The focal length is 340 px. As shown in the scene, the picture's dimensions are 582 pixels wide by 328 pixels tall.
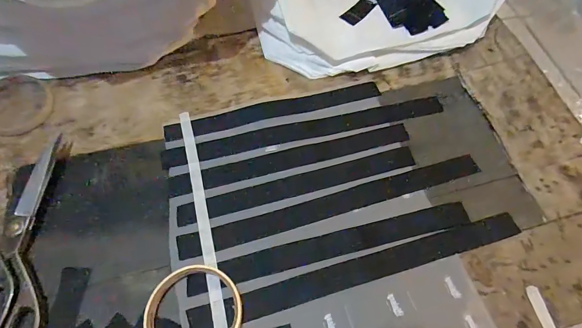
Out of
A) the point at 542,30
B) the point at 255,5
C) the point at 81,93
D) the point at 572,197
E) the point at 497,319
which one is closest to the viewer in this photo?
the point at 497,319

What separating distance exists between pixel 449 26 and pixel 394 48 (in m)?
0.082

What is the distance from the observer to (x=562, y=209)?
372mm

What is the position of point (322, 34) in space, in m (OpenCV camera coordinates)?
(0.043, -0.177, 0.464)

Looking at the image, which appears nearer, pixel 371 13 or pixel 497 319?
pixel 497 319

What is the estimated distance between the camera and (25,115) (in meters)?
0.419

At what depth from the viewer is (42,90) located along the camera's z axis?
43.4 cm

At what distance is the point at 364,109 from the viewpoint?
1.436ft

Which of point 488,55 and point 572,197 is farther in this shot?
point 488,55

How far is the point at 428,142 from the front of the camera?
1.358 ft

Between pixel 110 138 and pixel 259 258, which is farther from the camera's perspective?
pixel 110 138

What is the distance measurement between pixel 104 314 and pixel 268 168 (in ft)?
0.717

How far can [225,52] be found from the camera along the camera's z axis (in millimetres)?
480

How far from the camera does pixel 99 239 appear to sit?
0.352 metres

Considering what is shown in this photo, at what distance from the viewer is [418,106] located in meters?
0.440

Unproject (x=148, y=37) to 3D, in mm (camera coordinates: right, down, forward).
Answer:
(-187, -166, 444)

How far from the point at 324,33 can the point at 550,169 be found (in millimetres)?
323

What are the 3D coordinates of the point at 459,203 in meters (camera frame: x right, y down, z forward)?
(0.188, 0.044, 0.377)

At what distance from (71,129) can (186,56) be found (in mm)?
173

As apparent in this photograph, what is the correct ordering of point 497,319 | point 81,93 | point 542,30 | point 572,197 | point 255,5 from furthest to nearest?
point 542,30 → point 255,5 → point 81,93 → point 572,197 → point 497,319

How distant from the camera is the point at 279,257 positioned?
0.348 meters

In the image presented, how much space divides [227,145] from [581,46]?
1.315 m

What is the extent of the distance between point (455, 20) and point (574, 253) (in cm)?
32.1
